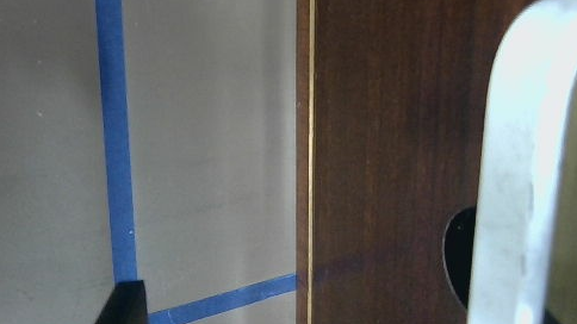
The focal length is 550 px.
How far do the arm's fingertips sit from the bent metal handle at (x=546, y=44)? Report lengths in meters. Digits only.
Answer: 0.096
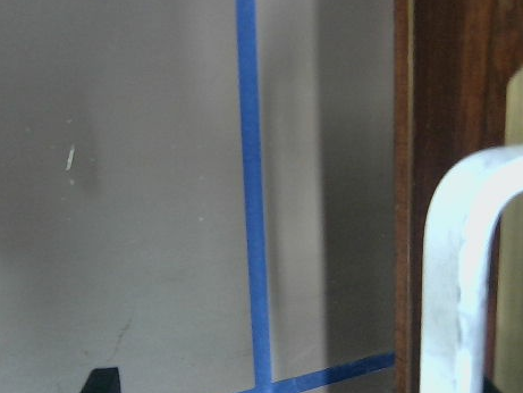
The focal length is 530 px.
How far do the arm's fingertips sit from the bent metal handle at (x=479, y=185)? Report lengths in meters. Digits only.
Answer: 0.080
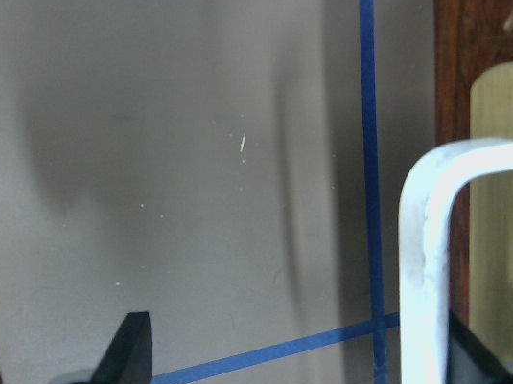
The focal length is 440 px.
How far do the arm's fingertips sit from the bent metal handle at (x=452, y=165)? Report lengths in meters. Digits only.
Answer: 0.079
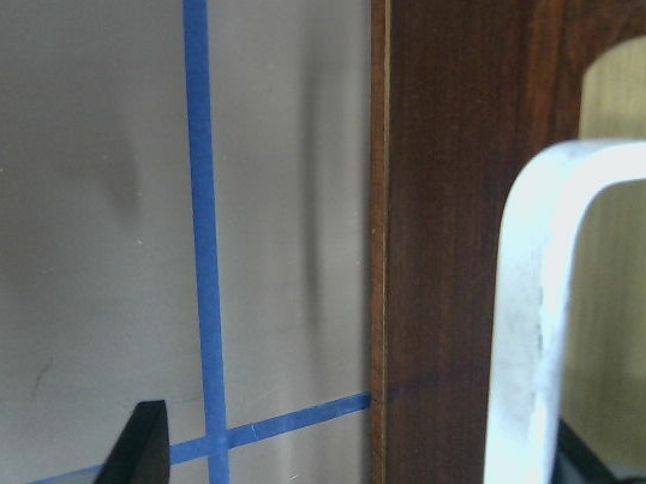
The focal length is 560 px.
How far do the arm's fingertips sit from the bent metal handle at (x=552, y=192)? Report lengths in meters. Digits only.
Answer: 0.084
